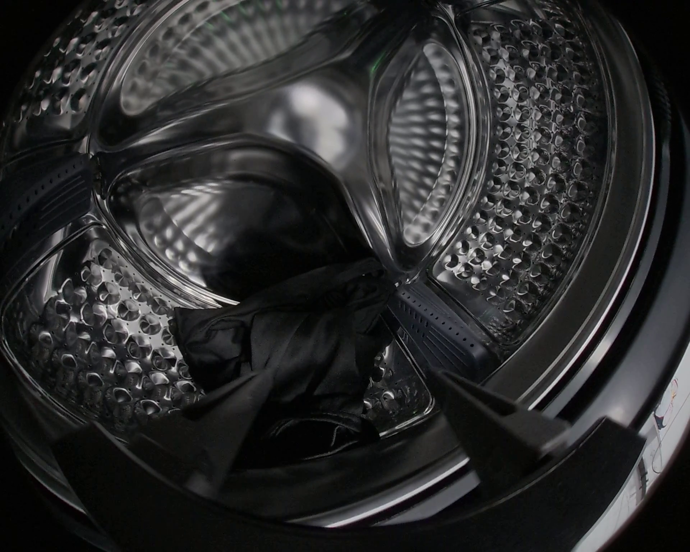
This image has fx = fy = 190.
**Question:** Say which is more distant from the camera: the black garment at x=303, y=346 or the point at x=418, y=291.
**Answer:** The point at x=418, y=291

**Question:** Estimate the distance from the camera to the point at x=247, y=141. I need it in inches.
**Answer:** 5 inches

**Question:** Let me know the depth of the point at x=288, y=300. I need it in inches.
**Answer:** 8 inches

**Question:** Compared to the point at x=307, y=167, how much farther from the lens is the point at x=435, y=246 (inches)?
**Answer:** 5 inches

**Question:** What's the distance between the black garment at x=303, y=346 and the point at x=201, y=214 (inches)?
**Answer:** 6 inches

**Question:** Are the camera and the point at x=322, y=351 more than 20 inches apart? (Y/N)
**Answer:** N

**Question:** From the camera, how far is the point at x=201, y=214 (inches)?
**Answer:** 6 inches

